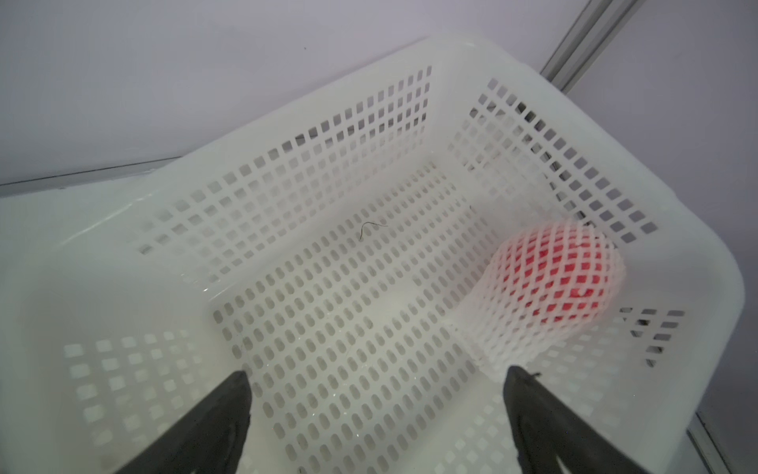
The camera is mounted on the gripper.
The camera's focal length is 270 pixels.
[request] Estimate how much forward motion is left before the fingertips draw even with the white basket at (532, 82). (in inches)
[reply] Approximately 6.9 inches.
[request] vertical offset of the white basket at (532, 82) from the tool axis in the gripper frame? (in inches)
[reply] Up by 3.6 inches.
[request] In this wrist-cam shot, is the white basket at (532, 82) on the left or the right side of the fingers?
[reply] Right.
